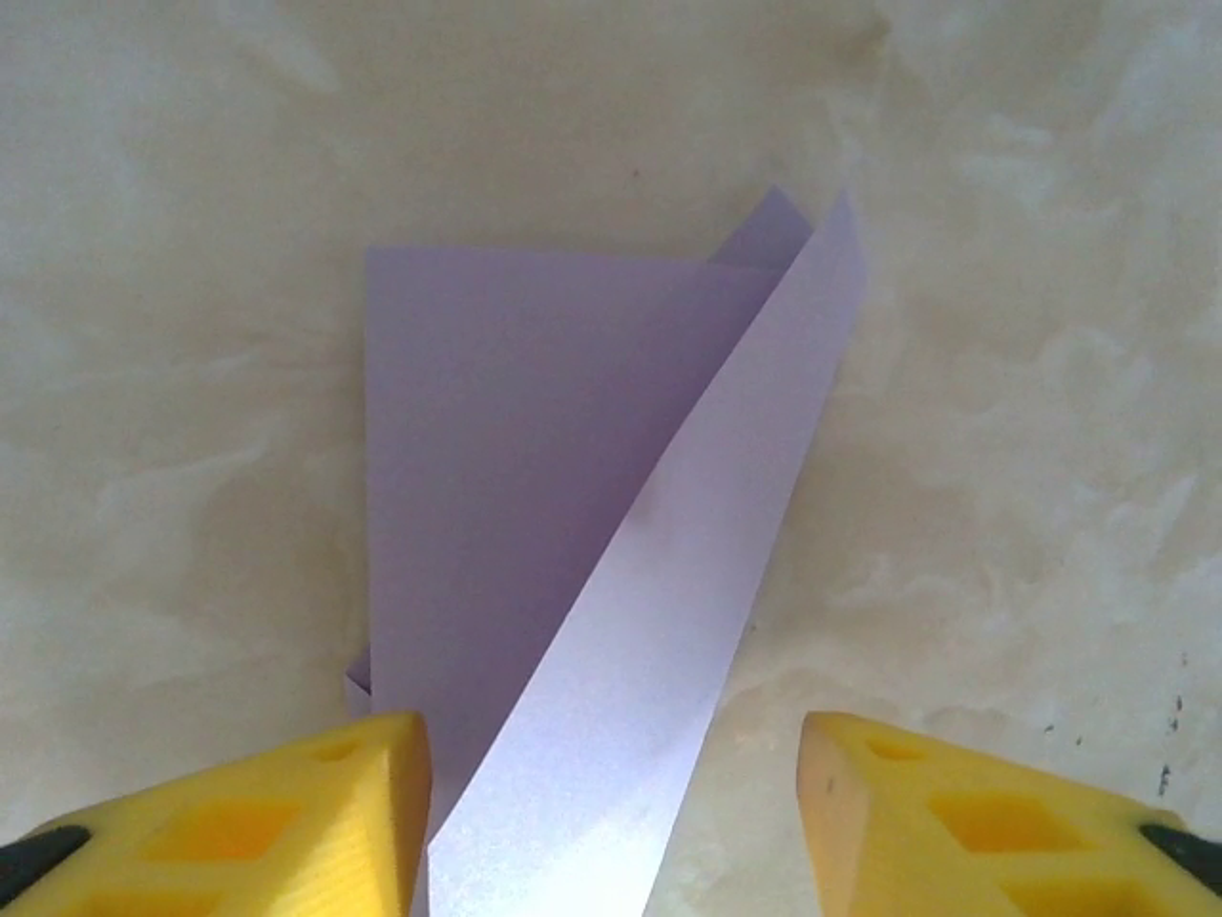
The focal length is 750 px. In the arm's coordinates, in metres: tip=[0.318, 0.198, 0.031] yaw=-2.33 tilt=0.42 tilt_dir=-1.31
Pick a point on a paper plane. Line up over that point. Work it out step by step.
Paper plane: pixel (554, 497)
Spot straight below the gripper: (596, 712)
Error right in the picture ≈ -0.004 m
Error up in the picture ≈ 0.029 m
Picture right, in the arm's axes = (cos(yaw), sin(yaw)) = (cos(-2.33), sin(-2.33)) = (-0.688, -0.725)
Picture up, in the arm's axes = (-sin(yaw), cos(yaw)) = (0.725, -0.688)
Move = error right × picture right + error up × picture up = -0.004 × (-0.688, -0.725) + 0.029 × (0.725, -0.688) = (0.024, -0.017) m
New position = tip + move = (0.318, 0.198) + (0.024, -0.017) = (0.342, 0.181) m
Distance to move = √(0.024² + (-0.017)²) = 0.029 m
Lined up to begin with (within 0.02 m)? 0.029 ≥ 0.02, so no
